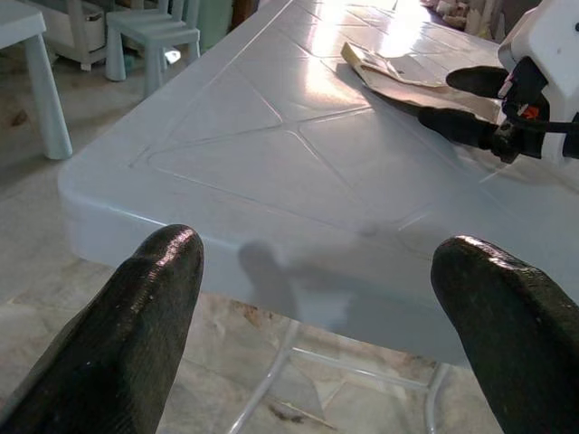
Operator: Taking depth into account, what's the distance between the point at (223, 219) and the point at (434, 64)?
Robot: 0.478 metres.
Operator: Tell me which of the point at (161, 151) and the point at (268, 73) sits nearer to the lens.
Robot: The point at (161, 151).
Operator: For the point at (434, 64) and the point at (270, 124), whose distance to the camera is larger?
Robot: The point at (434, 64).
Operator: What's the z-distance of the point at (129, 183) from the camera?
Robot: 0.180 metres.
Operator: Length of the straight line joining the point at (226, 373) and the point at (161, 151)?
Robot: 0.776 metres.
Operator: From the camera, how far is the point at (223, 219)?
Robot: 0.176 metres.
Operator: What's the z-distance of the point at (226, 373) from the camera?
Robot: 0.863 metres.
